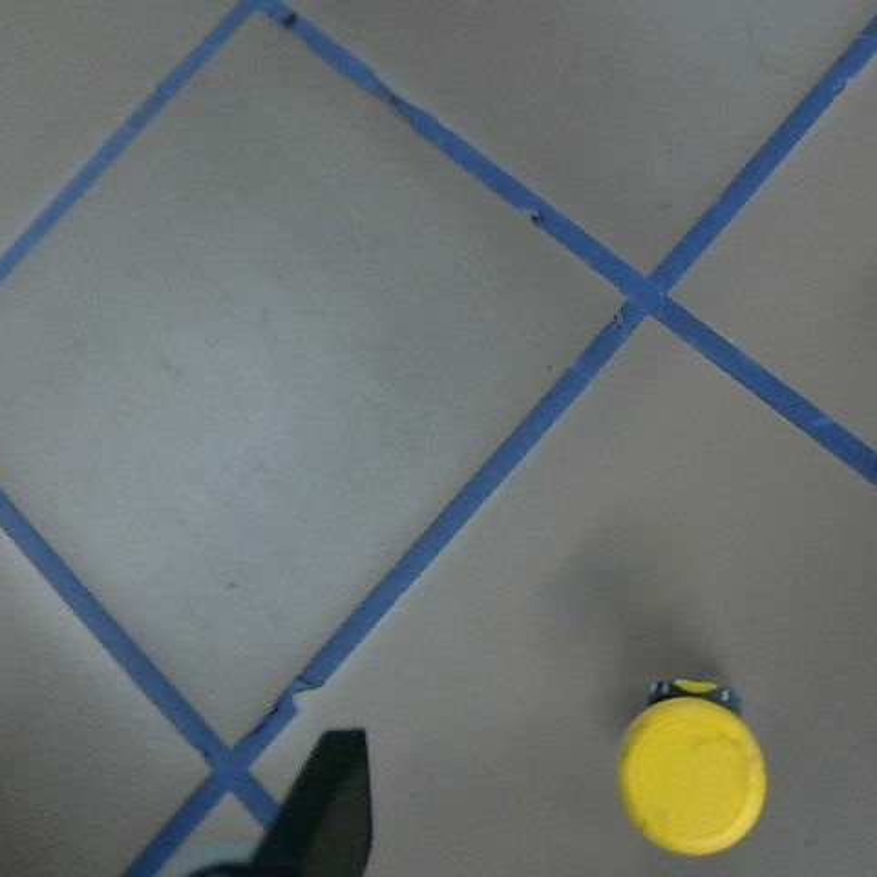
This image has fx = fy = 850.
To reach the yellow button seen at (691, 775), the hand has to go right.
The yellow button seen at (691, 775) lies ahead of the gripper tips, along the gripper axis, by 84 mm.
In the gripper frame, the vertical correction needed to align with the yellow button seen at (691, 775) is 51 mm down.
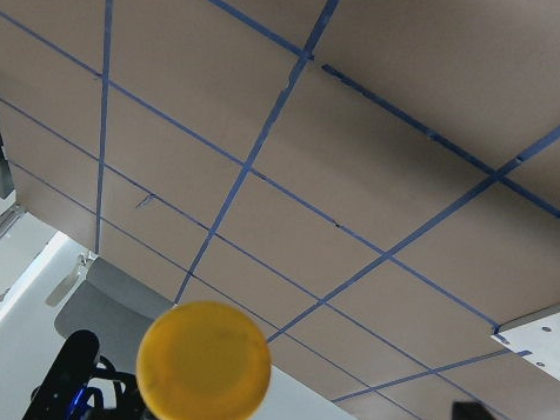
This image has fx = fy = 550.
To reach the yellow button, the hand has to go left.
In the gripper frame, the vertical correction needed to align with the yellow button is 17 mm up.
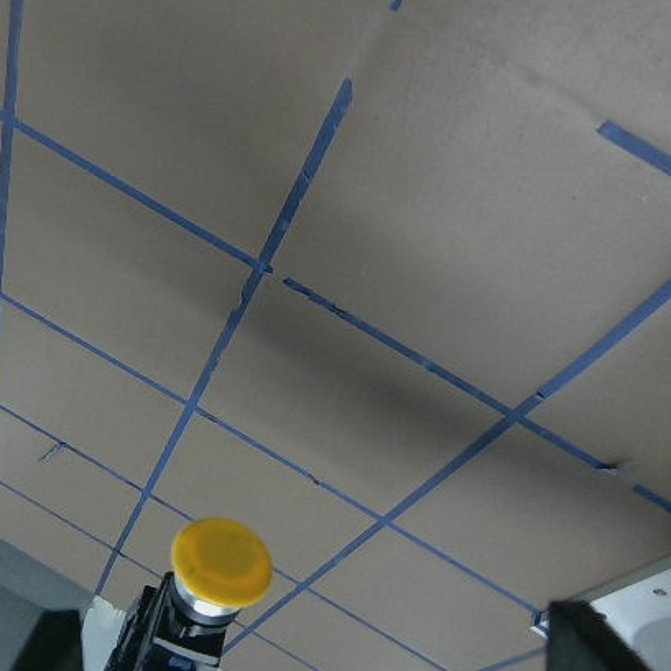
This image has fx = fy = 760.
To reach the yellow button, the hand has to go left.
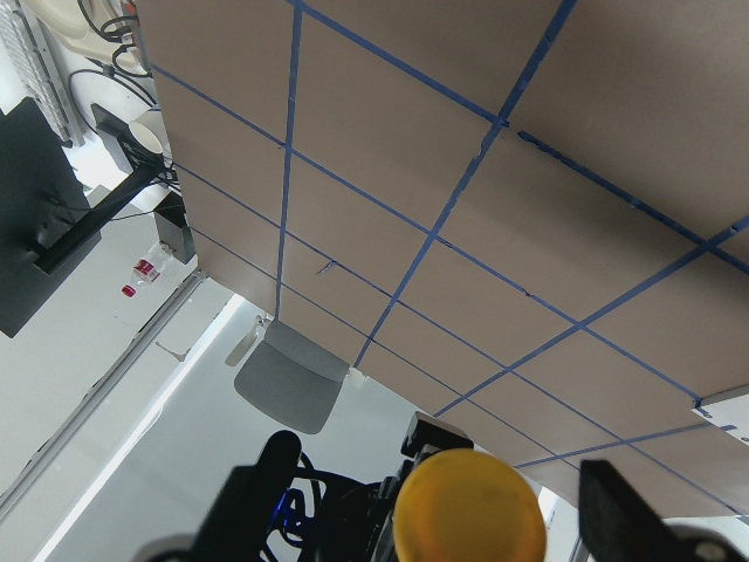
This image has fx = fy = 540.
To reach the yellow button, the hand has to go right.
